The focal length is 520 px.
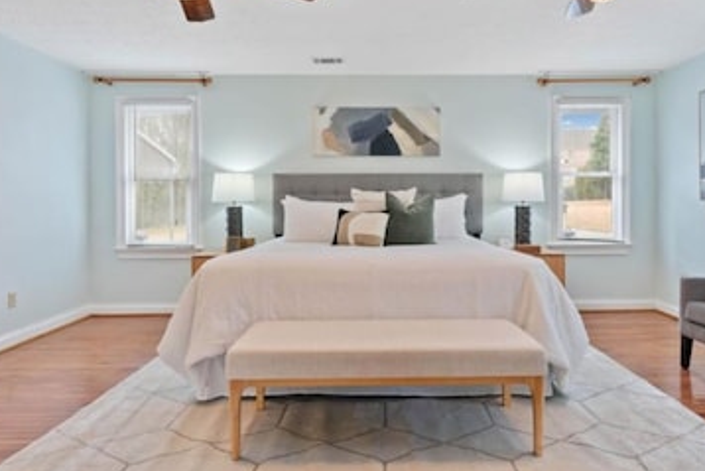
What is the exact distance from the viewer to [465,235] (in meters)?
4.64

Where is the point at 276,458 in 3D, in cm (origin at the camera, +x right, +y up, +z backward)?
(-31, -94, -230)

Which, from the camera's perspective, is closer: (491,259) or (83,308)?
(491,259)

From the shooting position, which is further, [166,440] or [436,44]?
[436,44]

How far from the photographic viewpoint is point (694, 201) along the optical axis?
4493mm

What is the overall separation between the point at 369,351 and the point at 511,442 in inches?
31.4

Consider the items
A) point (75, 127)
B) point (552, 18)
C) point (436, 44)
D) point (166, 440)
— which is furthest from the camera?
point (75, 127)

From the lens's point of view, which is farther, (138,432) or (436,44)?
(436,44)

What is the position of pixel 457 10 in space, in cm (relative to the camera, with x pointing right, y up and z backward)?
(70, 148, -332)

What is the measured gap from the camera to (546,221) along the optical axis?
512cm

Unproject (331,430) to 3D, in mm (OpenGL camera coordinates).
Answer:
(-88, -925, -2562)

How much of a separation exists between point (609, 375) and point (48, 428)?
3106mm

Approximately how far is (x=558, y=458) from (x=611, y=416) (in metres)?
0.58

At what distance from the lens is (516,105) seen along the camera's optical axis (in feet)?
16.7

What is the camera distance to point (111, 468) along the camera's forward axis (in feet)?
7.44

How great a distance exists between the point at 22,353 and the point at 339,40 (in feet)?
10.8

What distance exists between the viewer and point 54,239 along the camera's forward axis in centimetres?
474

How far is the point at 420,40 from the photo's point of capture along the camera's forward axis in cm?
397

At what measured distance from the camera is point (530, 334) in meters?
2.65

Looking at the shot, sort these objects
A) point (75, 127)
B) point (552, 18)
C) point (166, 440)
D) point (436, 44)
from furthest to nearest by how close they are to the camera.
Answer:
point (75, 127) > point (436, 44) > point (552, 18) > point (166, 440)

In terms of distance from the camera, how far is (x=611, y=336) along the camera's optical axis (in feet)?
13.6

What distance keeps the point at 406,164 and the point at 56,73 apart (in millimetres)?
3270

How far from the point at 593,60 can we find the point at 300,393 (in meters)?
3.80
